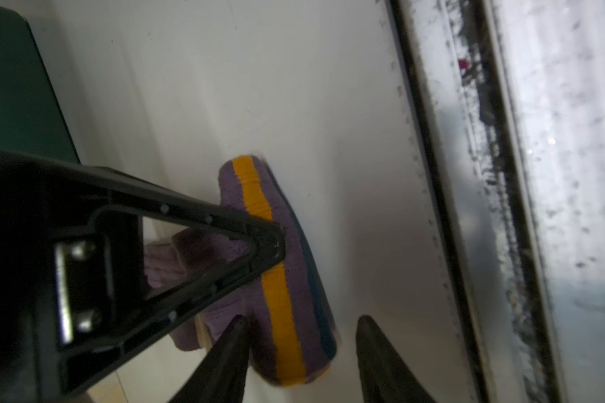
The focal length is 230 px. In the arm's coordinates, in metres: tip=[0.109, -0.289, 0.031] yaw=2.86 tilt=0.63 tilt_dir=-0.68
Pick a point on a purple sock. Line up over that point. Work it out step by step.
Purple sock: at (285, 306)
Going straight down, the gripper lands at: (303, 329)
Offset right in the picture ≈ -0.008 m
Offset up in the picture ≈ 0.007 m
Picture right, in the arm's axes = (cos(yaw), sin(yaw)) = (cos(2.86), sin(2.86)) = (-0.961, 0.278)
Picture up, in the arm's axes = (-sin(yaw), cos(yaw)) = (-0.278, -0.961)
Move = offset right × picture right + offset up × picture up = -0.008 × (-0.961, 0.278) + 0.007 × (-0.278, -0.961) = (0.006, -0.009) m
Goal = tip + move = (0.109, -0.289) + (0.006, -0.009) = (0.115, -0.298) m
Length of the move = √(0.006² + (-0.009)²) = 0.011 m
Already lined up (within 0.02 m)? 0.011 < 0.02, so yes
